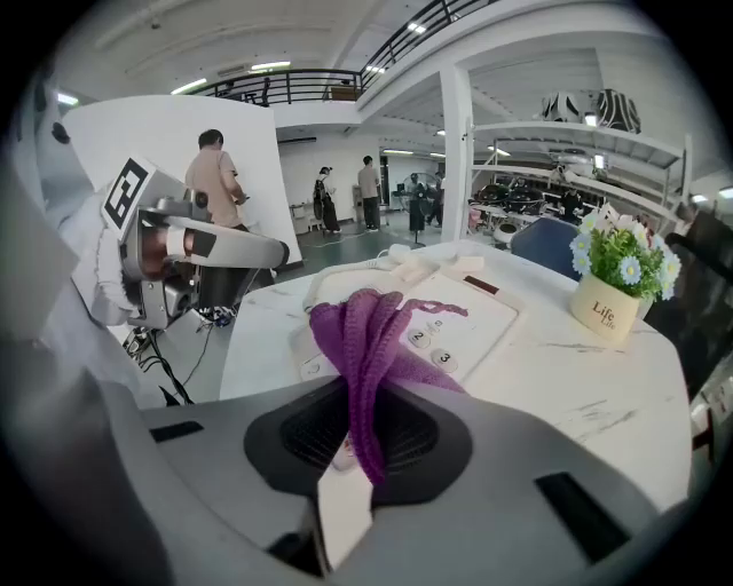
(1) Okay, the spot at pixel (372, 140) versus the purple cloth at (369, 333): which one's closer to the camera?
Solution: Closer: the purple cloth at (369, 333)
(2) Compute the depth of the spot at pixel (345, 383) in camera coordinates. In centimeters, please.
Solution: About 8.8 centimeters from the camera.
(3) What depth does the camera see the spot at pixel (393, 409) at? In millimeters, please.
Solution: 76 millimeters, roughly.
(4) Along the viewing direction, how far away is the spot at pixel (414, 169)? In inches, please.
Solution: I'd estimate 188.7 inches.
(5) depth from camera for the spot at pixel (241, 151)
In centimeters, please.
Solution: 138.9 centimeters, roughly.
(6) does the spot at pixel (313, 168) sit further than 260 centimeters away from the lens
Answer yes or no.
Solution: Yes
